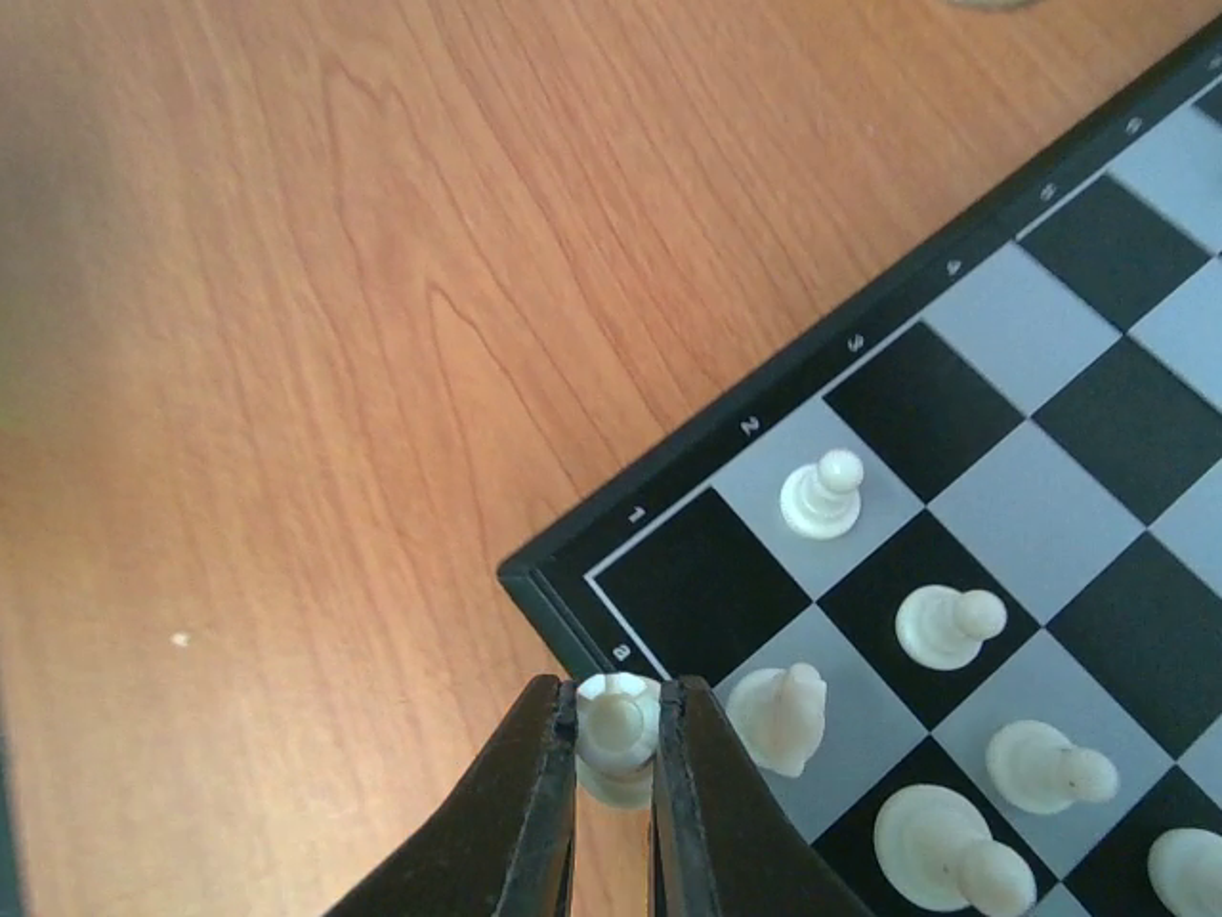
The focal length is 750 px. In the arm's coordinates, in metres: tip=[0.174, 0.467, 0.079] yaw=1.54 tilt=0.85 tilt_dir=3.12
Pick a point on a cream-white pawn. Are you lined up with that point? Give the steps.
Cream-white pawn: at (774, 707)
Where the gripper would land if lowered vertically: (622, 710)
Offset right in the image: about 0.026 m
Offset up in the image: about 0.002 m
Image right, in the arm's axes = (cos(yaw), sin(yaw)) = (cos(1.54), sin(1.54)) = (0.031, 1.000)
Image up, in the arm's axes = (-sin(yaw), cos(yaw)) = (-1.000, 0.031)
Move = offset right * image right + offset up * image up = 0.026 * (0.031, 1.000) + 0.002 * (-1.000, 0.031) = (-0.001, 0.026) m
Goal = tip + move = (0.174, 0.467) + (-0.001, 0.026) = (0.173, 0.493) m
Length of the move = sqrt((-0.001)^2 + 0.026^2) = 0.026 m
Lined up (within 0.02 m)? 0.026 >= 0.02, so no
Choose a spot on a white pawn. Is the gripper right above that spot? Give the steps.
White pawn: at (1041, 772)
Where the gripper would land if lowered vertically: (622, 710)
Offset right in the image: about 0.072 m
Offset up in the image: about -0.009 m
Image right, in the arm's axes = (cos(yaw), sin(yaw)) = (cos(1.54), sin(1.54)) = (0.031, 1.000)
Image up, in the arm's axes = (-sin(yaw), cos(yaw)) = (-1.000, 0.031)
Move = offset right * image right + offset up * image up = 0.072 * (0.031, 1.000) + (-0.009) * (-1.000, 0.031) = (0.011, 0.072) m
Goal = tip + move = (0.174, 0.467) + (0.011, 0.072) = (0.185, 0.539) m
Length of the move = sqrt(0.011^2 + 0.072^2) = 0.073 m
Lined up (within 0.02 m)? 0.073 >= 0.02, so no
